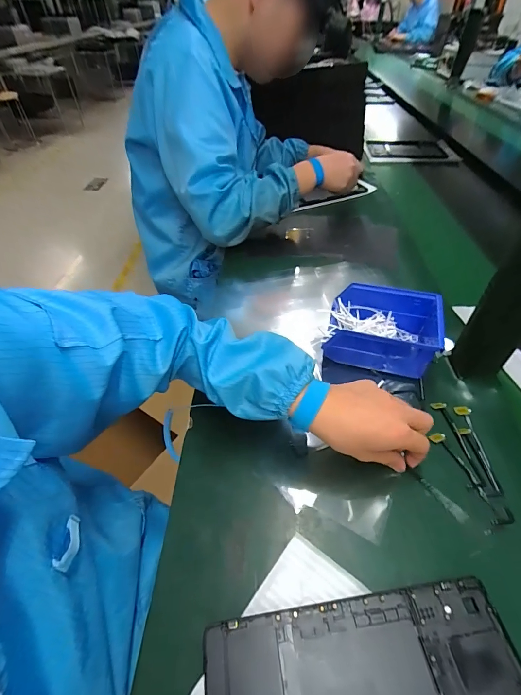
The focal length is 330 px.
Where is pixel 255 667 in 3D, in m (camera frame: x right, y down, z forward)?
(-0.004, 0.247, 0.259)

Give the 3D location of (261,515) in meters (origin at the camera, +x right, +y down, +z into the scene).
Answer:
(0.001, 0.171, 0.341)

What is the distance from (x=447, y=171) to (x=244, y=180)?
773 millimetres

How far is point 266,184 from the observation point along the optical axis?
0.655 meters

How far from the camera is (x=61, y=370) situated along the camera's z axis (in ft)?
0.820

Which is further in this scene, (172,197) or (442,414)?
(172,197)

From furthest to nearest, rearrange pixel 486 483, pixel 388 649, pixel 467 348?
pixel 467 348
pixel 486 483
pixel 388 649

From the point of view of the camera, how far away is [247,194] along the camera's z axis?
64.5 cm

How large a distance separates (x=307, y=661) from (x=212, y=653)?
7.5 centimetres

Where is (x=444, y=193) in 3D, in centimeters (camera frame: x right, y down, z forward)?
(62.2, -52.2, 113.2)

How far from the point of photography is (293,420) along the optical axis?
12.64 inches

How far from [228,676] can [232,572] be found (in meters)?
0.068

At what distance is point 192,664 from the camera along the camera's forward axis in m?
0.261

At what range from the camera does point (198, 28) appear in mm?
660

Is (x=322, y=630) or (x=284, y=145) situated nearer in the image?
(x=322, y=630)

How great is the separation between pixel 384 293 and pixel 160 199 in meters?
0.563

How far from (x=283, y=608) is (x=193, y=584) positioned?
0.082 metres

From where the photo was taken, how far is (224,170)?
0.626 m

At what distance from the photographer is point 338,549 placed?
313 millimetres

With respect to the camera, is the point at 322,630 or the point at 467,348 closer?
the point at 322,630

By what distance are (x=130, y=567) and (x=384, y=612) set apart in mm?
282

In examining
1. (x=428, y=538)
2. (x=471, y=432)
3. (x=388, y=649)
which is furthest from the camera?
(x=471, y=432)

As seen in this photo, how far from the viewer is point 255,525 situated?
33.5cm
